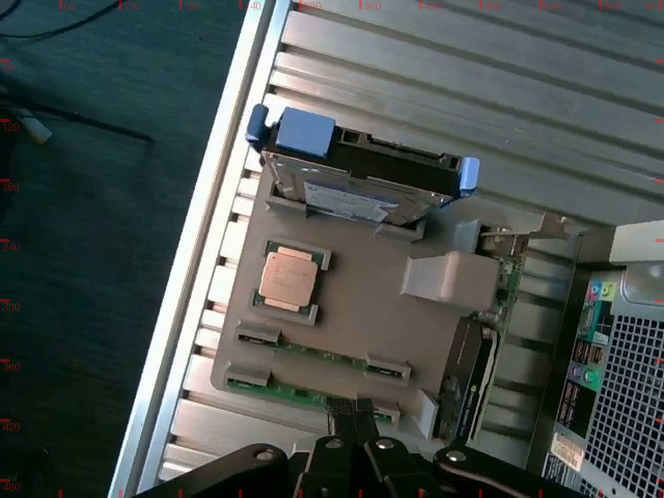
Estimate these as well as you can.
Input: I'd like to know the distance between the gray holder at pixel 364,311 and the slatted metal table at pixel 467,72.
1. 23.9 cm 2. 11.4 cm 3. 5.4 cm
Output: 1.
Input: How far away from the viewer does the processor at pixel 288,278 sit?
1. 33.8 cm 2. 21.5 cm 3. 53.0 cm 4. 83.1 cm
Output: 1.
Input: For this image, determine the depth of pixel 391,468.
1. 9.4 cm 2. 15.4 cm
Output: 1.
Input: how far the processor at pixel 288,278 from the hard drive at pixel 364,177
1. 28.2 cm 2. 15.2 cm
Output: 2.
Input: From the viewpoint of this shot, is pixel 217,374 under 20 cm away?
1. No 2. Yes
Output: 1.
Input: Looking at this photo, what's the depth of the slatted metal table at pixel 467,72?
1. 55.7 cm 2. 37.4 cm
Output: 2.
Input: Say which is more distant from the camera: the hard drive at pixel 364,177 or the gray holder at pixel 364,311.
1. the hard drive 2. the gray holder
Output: 2.
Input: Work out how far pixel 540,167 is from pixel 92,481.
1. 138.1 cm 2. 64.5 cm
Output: 1.
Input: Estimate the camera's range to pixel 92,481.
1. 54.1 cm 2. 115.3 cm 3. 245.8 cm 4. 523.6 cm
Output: 2.
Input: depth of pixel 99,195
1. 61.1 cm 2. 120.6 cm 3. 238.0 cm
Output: 2.
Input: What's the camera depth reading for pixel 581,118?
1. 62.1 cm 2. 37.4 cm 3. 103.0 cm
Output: 2.
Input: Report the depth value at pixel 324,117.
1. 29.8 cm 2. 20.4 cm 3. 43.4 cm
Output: 2.
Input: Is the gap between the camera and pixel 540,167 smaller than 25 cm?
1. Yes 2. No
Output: 2.
